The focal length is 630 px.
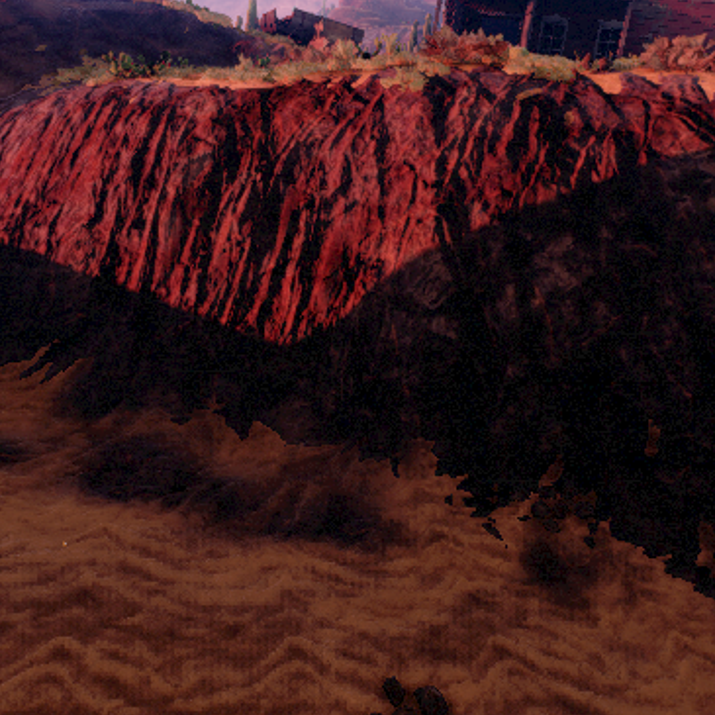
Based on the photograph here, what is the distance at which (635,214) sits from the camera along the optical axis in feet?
24.5

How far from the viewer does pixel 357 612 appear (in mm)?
4420

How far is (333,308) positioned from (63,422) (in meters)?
3.44

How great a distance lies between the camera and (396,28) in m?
56.8

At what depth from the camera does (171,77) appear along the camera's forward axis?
1188cm

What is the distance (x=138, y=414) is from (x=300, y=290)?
252 centimetres

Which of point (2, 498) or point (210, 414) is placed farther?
point (210, 414)

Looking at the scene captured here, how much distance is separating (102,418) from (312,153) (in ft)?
14.6

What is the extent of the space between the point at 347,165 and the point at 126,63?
6.29 metres

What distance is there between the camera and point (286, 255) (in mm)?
8363

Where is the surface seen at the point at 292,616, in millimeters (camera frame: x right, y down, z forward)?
(-446, 1774, 4275)

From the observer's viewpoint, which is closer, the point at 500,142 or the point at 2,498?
the point at 2,498

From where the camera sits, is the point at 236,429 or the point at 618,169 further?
the point at 618,169

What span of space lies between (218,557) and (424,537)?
70.0 inches

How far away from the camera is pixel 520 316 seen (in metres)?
7.26

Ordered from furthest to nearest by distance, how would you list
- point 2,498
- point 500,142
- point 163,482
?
point 500,142 → point 163,482 → point 2,498

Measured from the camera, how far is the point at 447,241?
7.79 meters

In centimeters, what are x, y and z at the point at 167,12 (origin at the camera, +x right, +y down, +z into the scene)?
(-550, -995, 1810)

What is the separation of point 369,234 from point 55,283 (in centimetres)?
466

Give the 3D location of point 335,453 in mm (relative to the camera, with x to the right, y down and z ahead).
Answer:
(-234, 1025, 6664)

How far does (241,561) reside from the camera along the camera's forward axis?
190 inches

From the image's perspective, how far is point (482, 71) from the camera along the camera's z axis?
985cm

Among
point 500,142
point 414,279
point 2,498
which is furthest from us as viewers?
point 500,142
